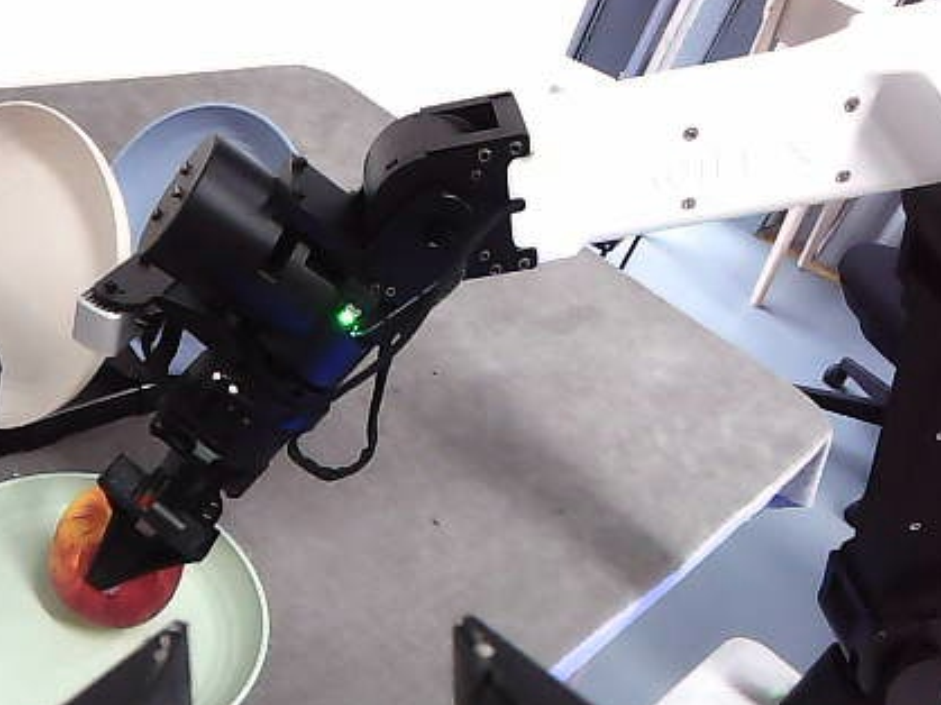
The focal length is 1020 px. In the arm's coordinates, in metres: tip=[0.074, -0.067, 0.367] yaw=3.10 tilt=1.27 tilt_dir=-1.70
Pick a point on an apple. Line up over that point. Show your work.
Apple: at (88, 578)
Where the gripper would land: below the image
Error right in the image ≈ -0.042 m
Error up in the image ≈ 0.278 m
Image right, in the arm's axes = (cos(yaw), sin(yaw)) = (cos(3.10), sin(3.10)) = (-0.999, 0.042)
Image up, in the arm's axes = (-sin(yaw), cos(yaw)) = (-0.042, -0.999)
Move = error right · image right + error up · image up = -0.042 · (-0.999, 0.042) + 0.278 · (-0.042, -0.999) = (0.030, -0.279) m
Goal = tip + move = (0.074, -0.067) + (0.030, -0.279) = (0.104, -0.346) m
Distance to move = √(0.030² + (-0.279)²) = 0.281 m
Lined up already (within 0.02 m)? 0.281 ≥ 0.02, so no
